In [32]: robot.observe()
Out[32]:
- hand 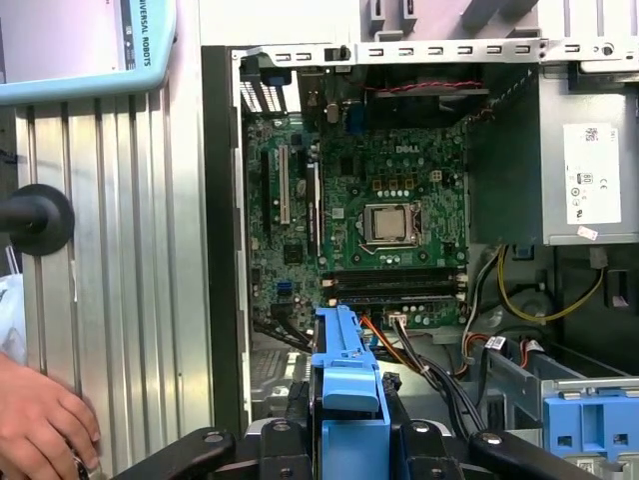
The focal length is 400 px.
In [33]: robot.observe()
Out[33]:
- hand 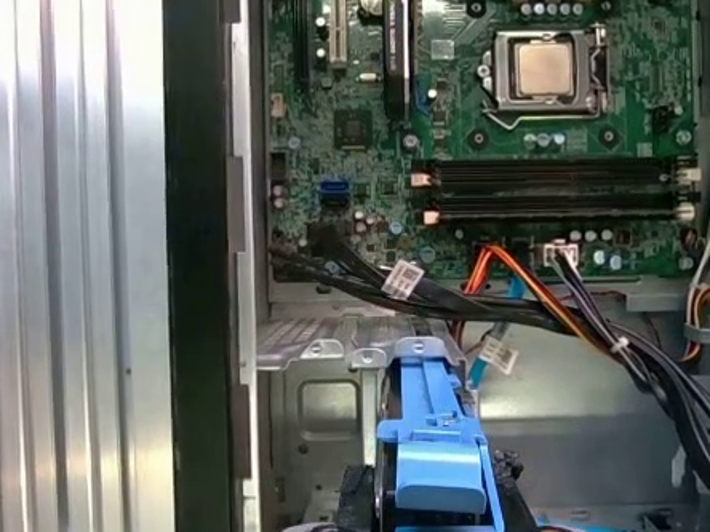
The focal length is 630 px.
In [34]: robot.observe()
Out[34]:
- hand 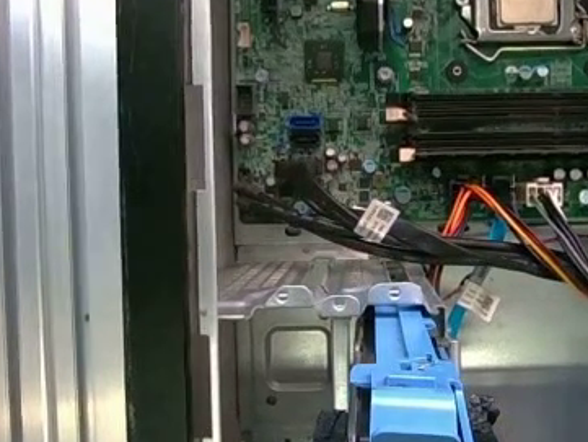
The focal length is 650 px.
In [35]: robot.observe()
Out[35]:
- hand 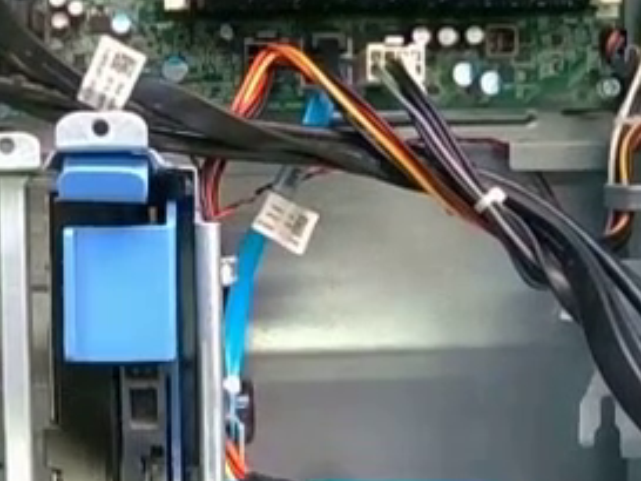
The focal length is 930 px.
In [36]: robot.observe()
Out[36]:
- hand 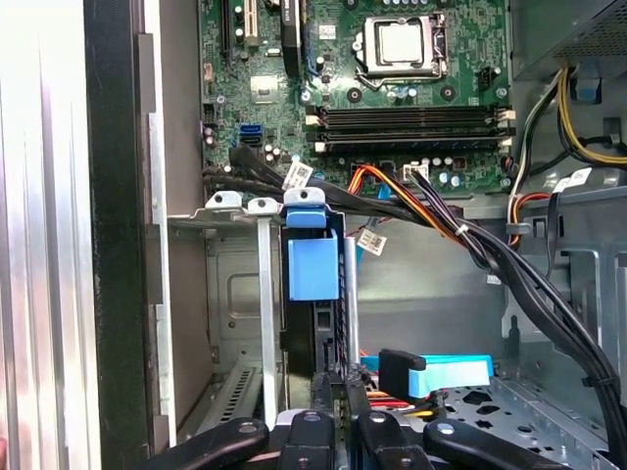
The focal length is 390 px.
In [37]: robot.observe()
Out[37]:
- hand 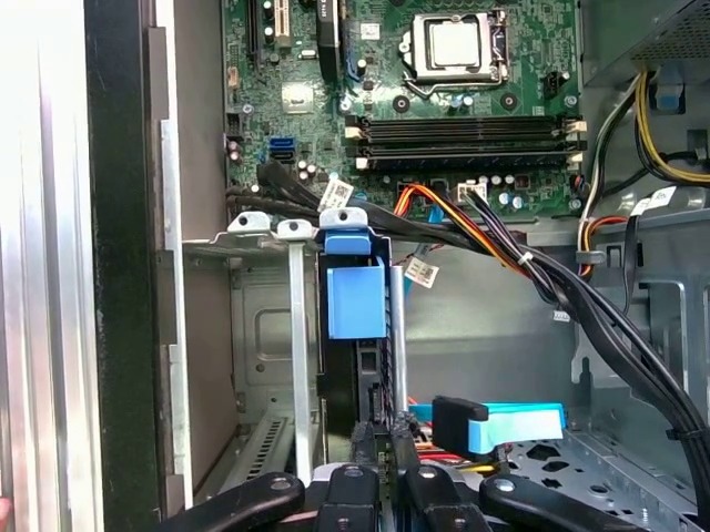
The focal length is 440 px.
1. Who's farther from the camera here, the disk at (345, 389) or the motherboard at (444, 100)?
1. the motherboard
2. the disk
1
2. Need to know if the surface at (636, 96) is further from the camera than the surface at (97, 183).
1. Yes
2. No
1
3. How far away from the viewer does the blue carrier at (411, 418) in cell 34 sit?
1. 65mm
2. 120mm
2
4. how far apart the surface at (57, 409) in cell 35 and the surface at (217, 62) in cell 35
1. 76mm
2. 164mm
2
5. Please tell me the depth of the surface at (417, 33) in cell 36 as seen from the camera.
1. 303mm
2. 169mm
1
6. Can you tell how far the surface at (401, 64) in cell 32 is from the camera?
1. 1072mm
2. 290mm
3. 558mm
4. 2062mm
2
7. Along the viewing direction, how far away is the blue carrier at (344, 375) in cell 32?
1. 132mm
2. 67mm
1
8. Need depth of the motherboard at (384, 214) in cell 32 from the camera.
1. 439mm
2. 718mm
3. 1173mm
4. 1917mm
1
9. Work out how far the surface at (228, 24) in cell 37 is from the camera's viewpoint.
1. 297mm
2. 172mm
1
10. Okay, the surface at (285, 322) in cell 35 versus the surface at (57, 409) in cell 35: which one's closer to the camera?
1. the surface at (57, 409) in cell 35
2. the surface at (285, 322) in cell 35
1
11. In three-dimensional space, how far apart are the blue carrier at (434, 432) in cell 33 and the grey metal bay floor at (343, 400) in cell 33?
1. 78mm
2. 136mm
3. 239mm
3
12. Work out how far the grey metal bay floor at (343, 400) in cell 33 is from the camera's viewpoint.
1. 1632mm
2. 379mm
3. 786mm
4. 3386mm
2
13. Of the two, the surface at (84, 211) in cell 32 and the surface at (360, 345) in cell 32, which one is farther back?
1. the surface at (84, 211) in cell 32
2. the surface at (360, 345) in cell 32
1
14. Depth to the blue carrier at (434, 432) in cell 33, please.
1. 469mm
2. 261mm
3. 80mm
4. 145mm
4
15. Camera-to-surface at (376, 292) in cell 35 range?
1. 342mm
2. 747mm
1
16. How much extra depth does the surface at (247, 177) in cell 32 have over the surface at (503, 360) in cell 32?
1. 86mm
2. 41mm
1
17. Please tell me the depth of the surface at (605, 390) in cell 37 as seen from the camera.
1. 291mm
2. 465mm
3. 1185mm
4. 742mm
1
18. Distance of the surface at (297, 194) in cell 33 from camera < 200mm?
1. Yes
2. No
2
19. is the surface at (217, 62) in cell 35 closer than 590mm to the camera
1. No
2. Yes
2
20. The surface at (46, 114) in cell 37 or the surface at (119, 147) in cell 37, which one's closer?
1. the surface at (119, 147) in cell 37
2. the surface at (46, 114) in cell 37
1
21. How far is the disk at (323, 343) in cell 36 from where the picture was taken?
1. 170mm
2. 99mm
1
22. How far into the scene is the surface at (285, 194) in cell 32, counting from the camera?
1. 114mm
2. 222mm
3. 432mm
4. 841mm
3
